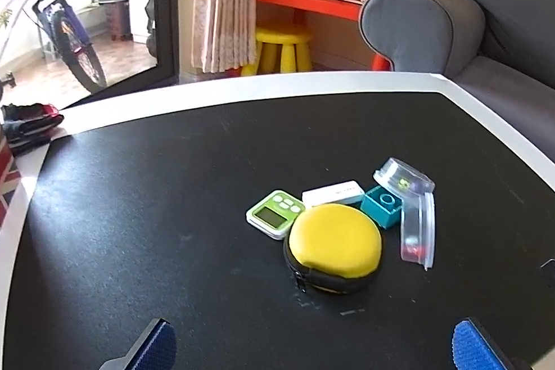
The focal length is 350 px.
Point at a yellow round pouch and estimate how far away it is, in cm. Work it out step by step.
Pixel: (331, 247)
Edge pixels: (286, 238), (380, 256)
Size in the image = sqrt((380 - 286)**2 + (256 - 238)**2) = 96 px
Actual size ~ 7.1 cm
Distance = focal length * actual size / size in the image = 350 * 7.1 / 96 = 25.9 cm
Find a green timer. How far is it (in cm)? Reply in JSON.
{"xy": [271, 215], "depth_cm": 29.5}
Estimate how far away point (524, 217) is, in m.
0.349
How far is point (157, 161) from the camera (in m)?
0.342
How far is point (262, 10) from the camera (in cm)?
136.9
